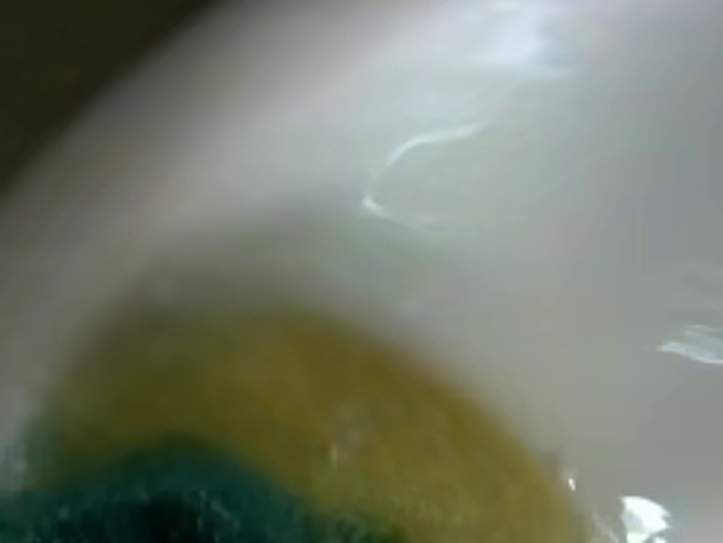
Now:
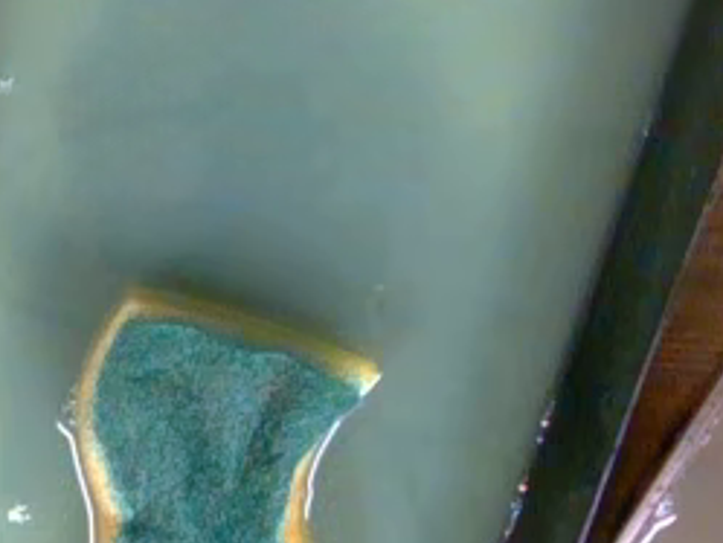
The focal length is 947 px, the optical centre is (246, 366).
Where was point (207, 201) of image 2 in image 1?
out of view
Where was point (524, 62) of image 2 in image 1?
out of view
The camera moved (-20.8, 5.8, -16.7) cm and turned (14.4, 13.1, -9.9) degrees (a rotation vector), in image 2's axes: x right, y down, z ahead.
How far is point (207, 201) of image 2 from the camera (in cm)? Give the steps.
Match in image 1: out of view, so can't triangulate
Estimated depth ≈ 24.8 cm
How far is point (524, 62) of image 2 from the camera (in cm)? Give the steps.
Match in image 1: out of view, so can't triangulate
Estimated depth ≈ 23.9 cm
